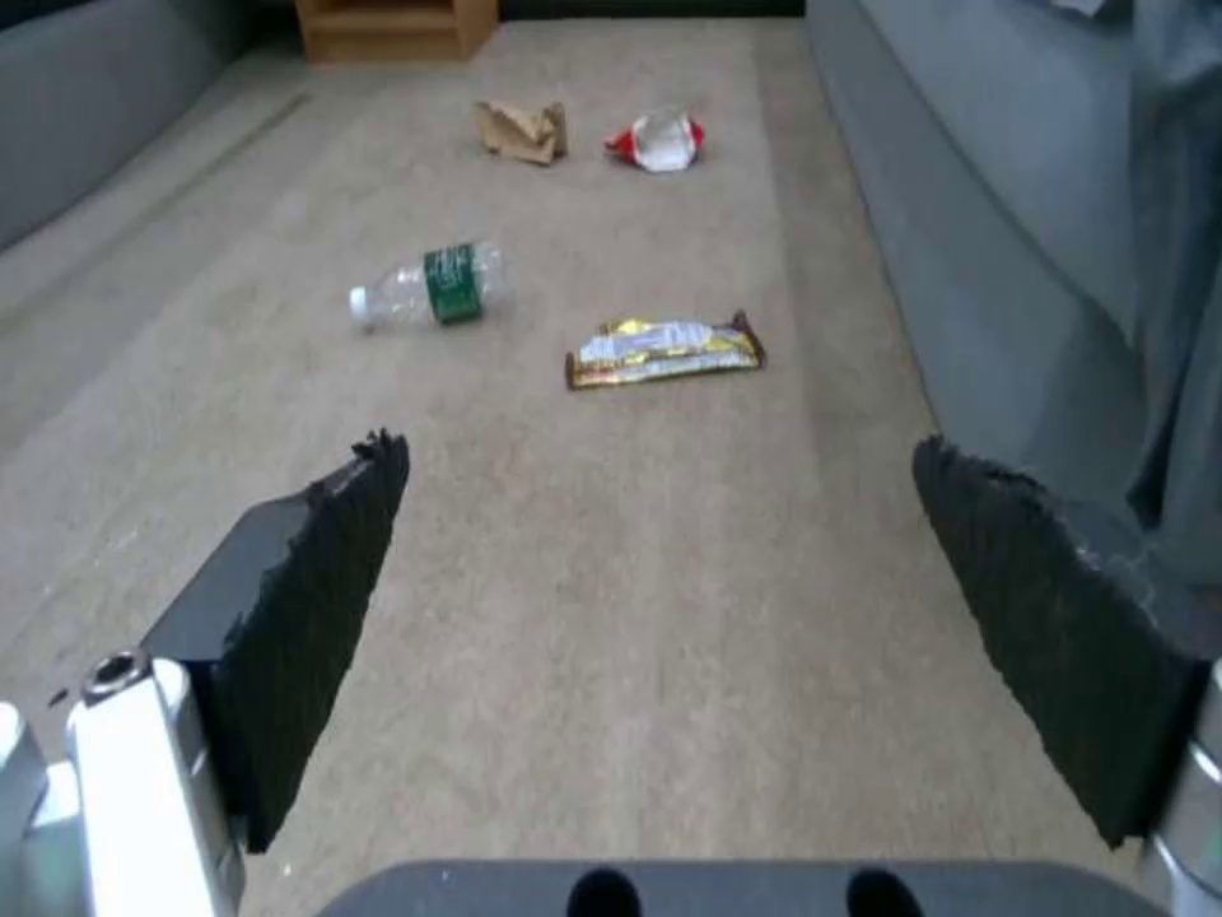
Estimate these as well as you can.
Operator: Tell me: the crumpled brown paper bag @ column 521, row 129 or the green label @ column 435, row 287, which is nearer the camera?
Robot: green label
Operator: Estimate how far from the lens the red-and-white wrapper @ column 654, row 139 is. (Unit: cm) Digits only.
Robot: 99.5
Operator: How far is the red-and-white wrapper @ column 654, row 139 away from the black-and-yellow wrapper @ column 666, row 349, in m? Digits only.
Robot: 0.443
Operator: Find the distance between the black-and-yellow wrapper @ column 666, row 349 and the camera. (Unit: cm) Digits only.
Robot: 66.7
